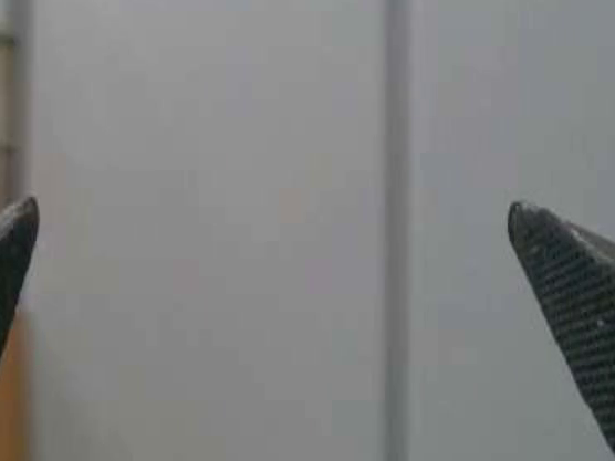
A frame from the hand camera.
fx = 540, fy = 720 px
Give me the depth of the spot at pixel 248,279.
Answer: Approx. 21.3 inches
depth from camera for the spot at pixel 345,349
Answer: Approx. 20.7 inches
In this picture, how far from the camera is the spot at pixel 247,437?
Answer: Approx. 21.7 inches
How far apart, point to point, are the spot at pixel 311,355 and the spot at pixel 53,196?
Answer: Approx. 12.9 inches
